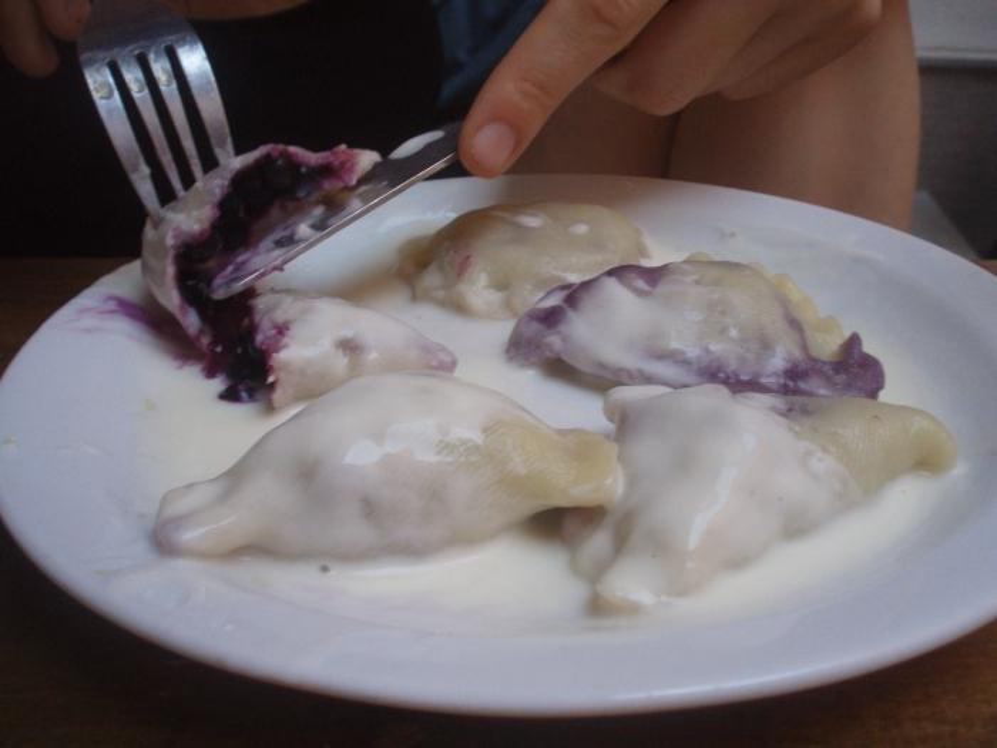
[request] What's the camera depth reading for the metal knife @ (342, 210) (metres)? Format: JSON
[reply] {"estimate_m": 0.363}
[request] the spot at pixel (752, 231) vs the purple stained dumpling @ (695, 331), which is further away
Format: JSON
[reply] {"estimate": "spot at pixel (752, 231)"}
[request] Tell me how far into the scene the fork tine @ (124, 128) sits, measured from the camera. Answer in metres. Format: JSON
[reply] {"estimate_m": 0.361}
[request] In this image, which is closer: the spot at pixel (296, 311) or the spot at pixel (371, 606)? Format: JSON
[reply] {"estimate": "spot at pixel (371, 606)"}
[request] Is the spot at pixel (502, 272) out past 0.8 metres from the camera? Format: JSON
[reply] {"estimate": false}
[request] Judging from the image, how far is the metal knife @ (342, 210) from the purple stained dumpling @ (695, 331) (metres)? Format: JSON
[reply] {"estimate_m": 0.081}
